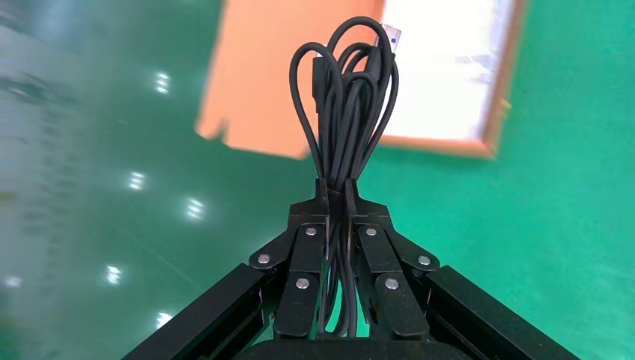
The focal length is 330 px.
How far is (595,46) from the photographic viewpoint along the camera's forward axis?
0.299m

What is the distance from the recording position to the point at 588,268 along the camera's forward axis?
285 millimetres

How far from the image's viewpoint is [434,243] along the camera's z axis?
1.175 feet

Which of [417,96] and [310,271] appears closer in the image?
[310,271]

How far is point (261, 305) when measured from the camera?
100 millimetres

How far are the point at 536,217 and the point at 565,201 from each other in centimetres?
2.8

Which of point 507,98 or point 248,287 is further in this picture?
point 507,98

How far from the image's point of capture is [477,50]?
34.7 cm

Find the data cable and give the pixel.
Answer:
(347,106)

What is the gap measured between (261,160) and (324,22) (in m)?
0.197

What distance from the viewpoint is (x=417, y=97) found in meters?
0.379

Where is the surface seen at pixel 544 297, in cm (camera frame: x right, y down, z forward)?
(20.9, 10.5, 29.9)

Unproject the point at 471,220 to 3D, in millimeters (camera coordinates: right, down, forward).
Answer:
(160, 39, 340)

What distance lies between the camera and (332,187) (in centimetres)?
16.4

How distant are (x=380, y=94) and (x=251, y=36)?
38.3 centimetres

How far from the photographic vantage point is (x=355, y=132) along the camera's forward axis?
0.158m

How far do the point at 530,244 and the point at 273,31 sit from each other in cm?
40.6

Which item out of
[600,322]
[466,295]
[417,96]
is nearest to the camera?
[466,295]
